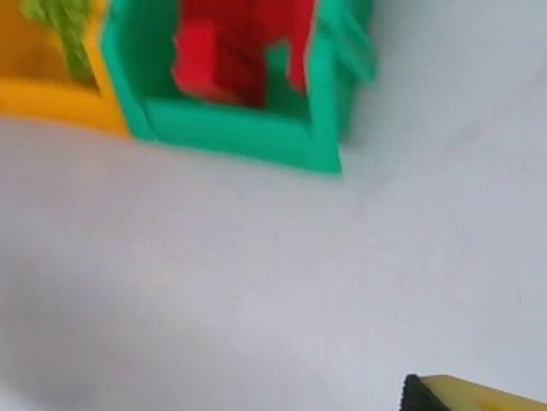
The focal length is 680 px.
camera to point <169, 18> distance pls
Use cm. That's 36.0 cm.
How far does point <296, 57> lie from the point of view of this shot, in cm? The camera is 33.3 cm from point <296, 57>.
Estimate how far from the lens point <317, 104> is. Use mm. Close to 297 mm.
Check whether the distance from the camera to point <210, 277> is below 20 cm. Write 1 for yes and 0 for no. 0
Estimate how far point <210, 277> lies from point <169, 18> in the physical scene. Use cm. My estimate is 14.5 cm.
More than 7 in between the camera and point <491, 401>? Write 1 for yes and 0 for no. 0
